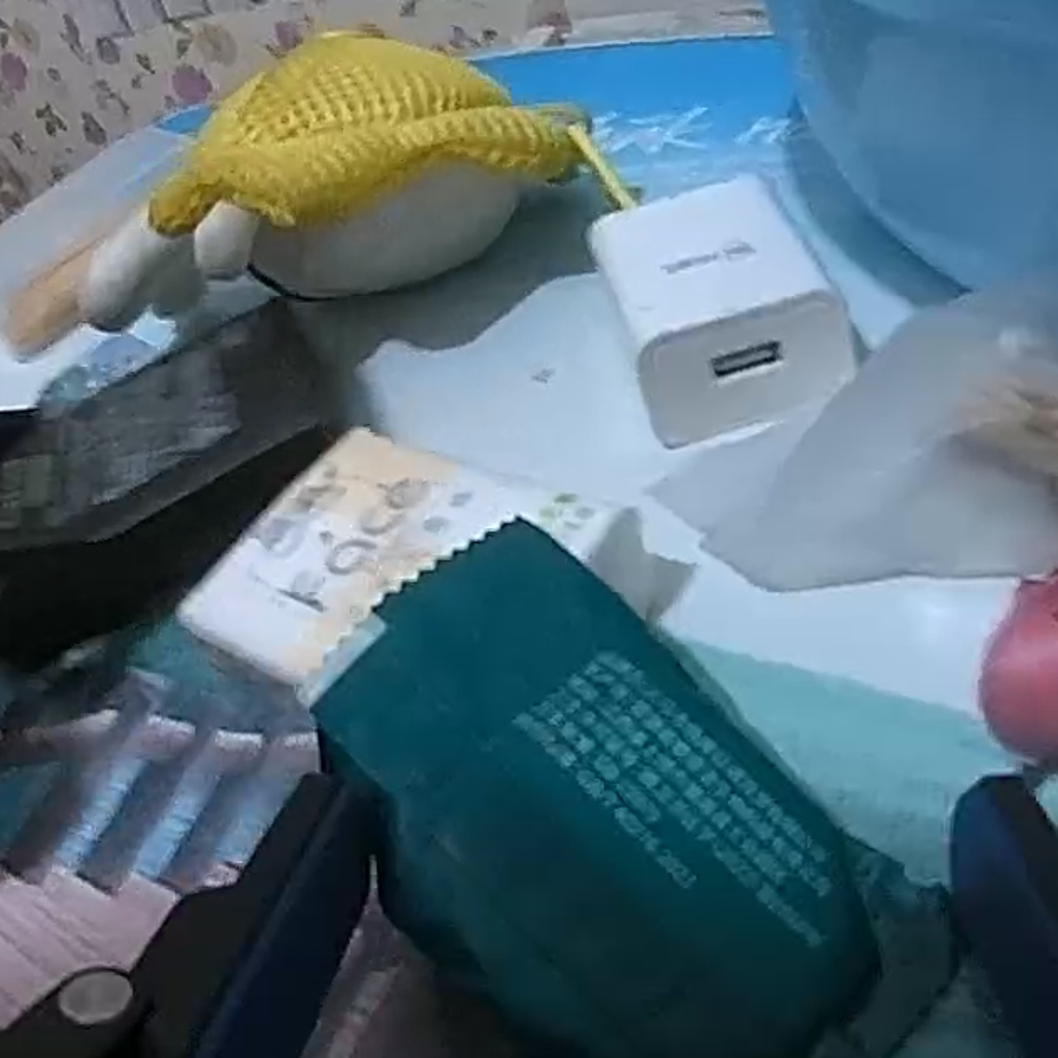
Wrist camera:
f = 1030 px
### In the robot's view, is the white charger narrower than 50 mm? (Y/N)
Y.

### Tell me if the dark green pouch is up or down from the white charger in this photo.
Down.

### State which way the white charger must move sideways for it to be horizontally centred in the photo.
Left.

### The dark green pouch is staying where it is; to get the white charger there, must it go farther from the camera or closer to it?
Closer.

